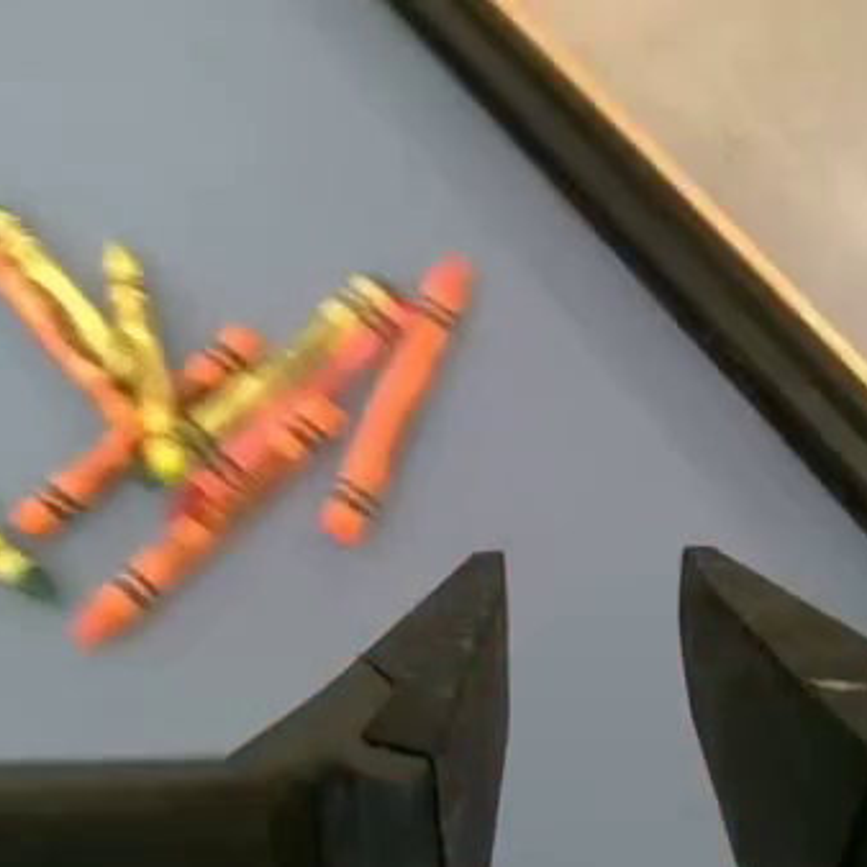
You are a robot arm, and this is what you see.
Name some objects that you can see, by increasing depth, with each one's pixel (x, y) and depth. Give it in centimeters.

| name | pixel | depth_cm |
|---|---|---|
| orange crayon | [121, 604] | 22.1 |
| yellow crayon | [165, 455] | 22.4 |
| orange crayon | [70, 491] | 23.2 |
| yellow crayon | [224, 409] | 24.0 |
| orange crayon | [401, 388] | 24.0 |

